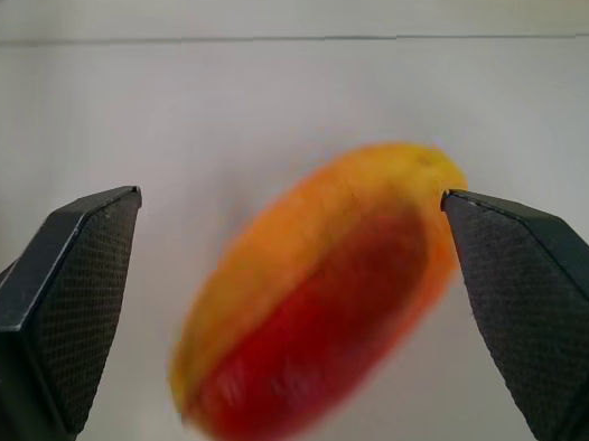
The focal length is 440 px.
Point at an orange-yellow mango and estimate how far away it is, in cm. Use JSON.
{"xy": [326, 287], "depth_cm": 10.0}
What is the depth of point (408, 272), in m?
0.105
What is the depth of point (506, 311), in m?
0.076
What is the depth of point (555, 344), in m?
0.064
